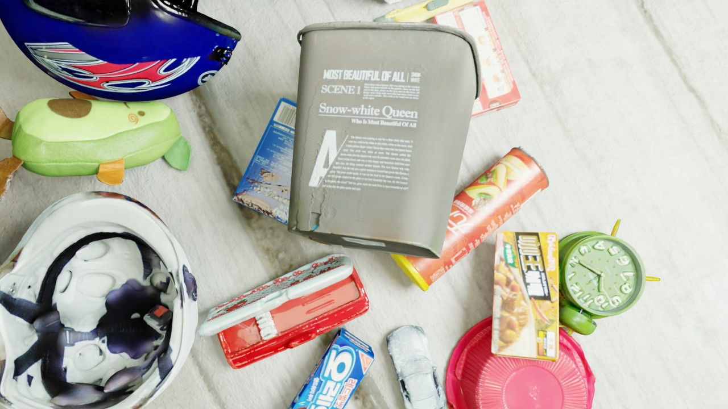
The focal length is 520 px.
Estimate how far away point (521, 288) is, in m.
0.621
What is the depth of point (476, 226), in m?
0.639
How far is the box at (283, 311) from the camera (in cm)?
65.2
